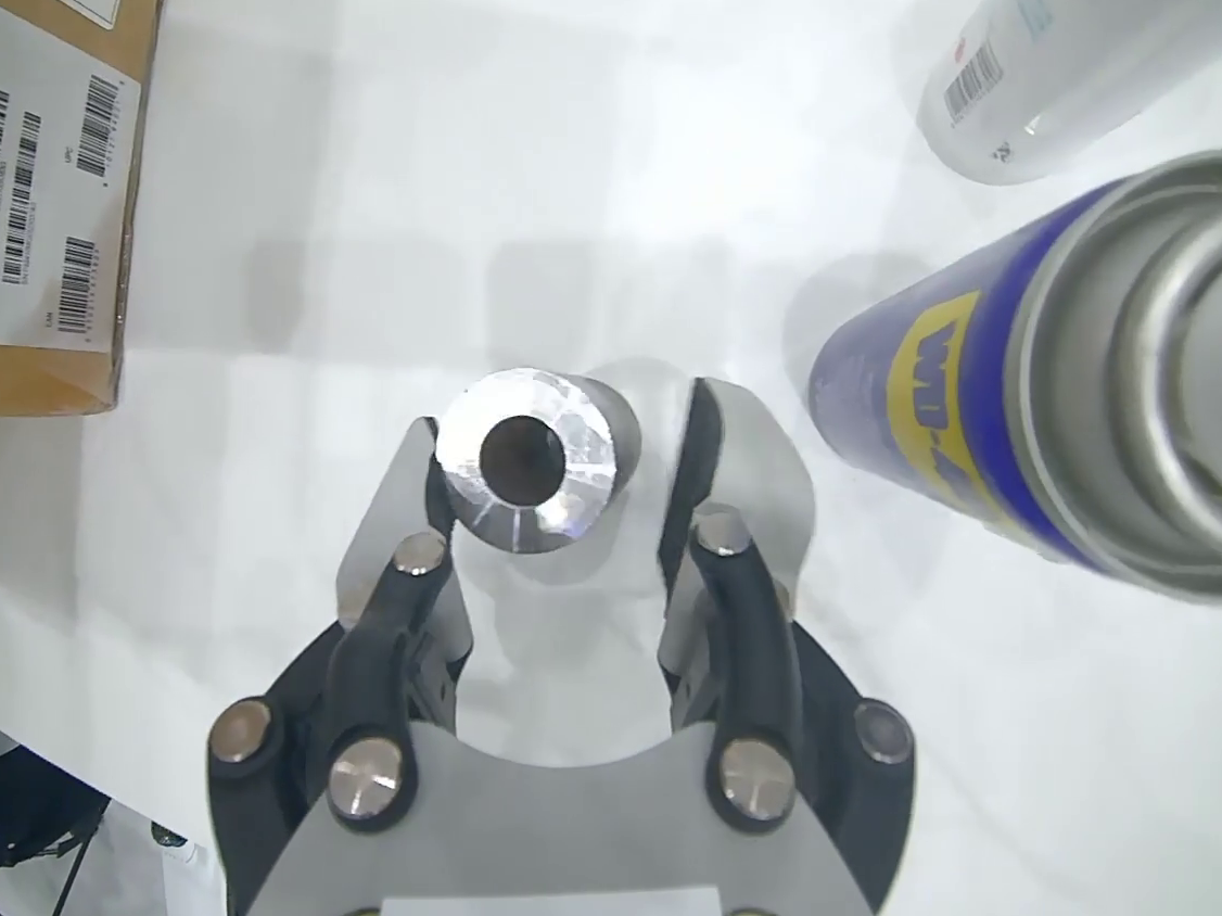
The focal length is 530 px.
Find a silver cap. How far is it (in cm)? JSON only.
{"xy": [536, 475], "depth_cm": 9.7}
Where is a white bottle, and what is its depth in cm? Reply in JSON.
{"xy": [1059, 30], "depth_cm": 8.2}
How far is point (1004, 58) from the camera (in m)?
0.10
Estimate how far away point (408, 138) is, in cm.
16.3
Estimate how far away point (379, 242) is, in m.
0.17
